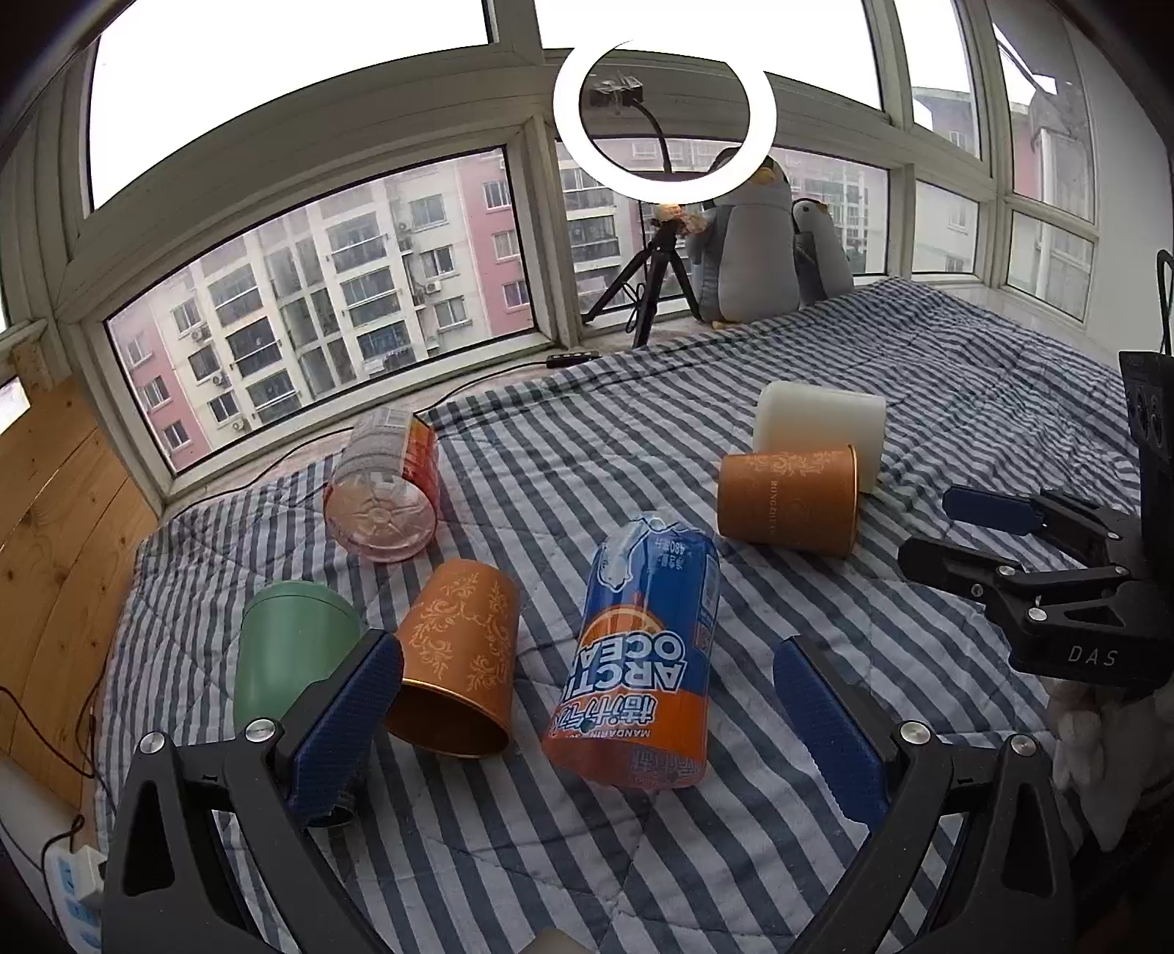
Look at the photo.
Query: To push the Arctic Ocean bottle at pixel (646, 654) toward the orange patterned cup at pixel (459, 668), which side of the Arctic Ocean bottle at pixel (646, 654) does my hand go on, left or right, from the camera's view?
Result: right
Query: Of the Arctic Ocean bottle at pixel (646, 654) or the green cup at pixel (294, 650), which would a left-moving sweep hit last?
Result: the green cup
